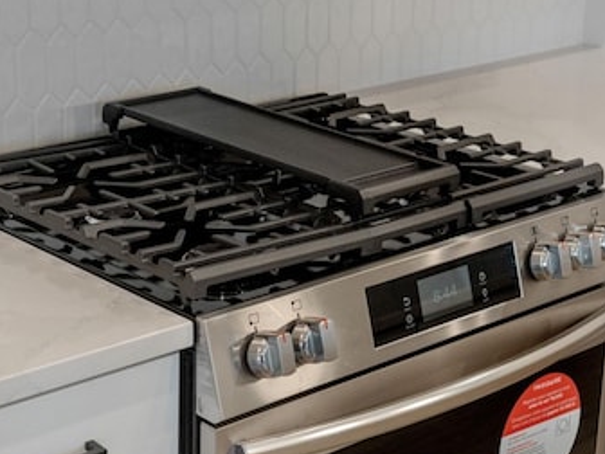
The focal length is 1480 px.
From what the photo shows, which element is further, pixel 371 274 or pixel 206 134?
pixel 206 134

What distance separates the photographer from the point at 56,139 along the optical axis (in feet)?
7.23

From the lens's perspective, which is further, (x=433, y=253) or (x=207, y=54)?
(x=207, y=54)

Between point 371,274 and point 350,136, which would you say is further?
point 350,136

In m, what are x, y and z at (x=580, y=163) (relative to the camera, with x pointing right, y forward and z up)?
(0.40, 2.15, 0.09)

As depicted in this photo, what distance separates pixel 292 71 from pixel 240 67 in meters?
0.12

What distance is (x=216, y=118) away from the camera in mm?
2182

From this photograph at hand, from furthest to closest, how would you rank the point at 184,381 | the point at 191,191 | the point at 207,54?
the point at 207,54 → the point at 191,191 → the point at 184,381

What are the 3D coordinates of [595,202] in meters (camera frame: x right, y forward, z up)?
(0.41, 2.08, 0.03)

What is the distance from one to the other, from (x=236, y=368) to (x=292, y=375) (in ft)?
0.25

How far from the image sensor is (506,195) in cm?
198

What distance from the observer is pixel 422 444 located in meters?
1.87

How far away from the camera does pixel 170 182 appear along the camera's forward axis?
2.00m

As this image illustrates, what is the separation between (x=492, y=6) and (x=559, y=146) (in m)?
0.58

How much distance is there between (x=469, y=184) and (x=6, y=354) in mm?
800

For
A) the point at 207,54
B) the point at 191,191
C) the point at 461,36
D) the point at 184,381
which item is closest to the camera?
the point at 184,381

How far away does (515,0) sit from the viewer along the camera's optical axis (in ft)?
9.43

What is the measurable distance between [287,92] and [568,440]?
0.78 metres

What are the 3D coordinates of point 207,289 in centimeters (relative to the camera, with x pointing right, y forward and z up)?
(-11, 165, -7)

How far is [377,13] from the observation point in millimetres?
2617

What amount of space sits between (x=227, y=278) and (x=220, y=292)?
0.10 ft

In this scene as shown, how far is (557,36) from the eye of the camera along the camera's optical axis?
300cm

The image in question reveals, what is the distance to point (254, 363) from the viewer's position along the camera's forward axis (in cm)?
162
